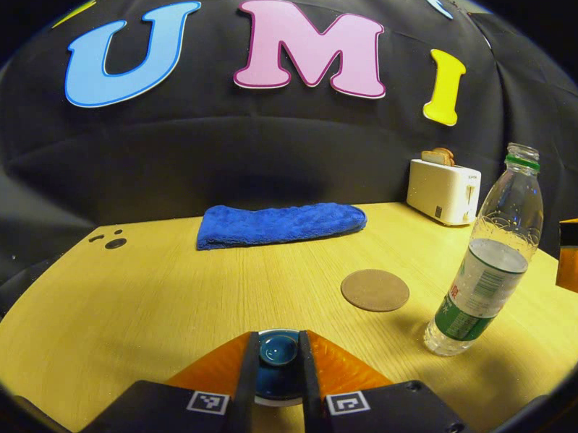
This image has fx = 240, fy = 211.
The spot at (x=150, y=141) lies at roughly 0.410 m from the camera.
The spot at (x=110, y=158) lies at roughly 0.395 m from the camera.
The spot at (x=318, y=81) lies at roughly 0.426 m from the camera.
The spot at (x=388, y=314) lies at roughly 0.231 m from the camera.
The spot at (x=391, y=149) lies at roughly 0.557 m from the camera.
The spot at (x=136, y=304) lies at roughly 0.239 m from the camera.
